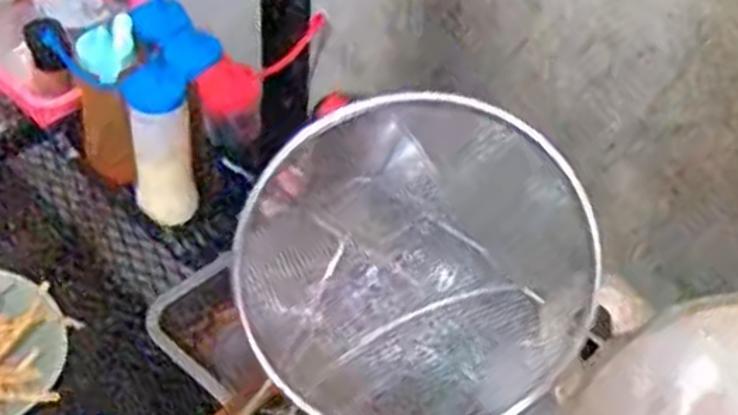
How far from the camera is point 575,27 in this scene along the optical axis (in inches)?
30.92

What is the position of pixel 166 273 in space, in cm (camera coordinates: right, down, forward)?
(-22.7, 7.4, 104.6)

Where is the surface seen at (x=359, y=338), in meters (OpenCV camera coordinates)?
(-0.006, 0.075, 0.546)

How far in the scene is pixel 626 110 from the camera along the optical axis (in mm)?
793

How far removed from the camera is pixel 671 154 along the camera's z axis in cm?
78.5

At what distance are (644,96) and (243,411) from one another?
41.3 cm

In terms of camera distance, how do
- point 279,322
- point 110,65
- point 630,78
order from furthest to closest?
1. point 110,65
2. point 630,78
3. point 279,322

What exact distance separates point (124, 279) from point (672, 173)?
23.25 inches

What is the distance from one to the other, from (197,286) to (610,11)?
43.7 cm

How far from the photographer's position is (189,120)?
39.65 inches

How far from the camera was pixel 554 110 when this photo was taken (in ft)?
2.752

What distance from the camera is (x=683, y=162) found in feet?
2.561

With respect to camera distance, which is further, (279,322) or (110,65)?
(110,65)

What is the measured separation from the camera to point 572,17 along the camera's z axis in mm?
785

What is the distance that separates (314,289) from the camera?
544mm

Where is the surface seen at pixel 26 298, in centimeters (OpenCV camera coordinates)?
(-34.7, 9.2, 93.4)

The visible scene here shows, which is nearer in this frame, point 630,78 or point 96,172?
point 630,78

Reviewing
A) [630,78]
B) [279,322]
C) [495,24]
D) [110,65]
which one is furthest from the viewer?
[110,65]

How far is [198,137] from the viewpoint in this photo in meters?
1.024

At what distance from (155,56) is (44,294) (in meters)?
0.275

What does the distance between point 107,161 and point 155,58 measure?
158 millimetres

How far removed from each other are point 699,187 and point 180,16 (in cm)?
56.1
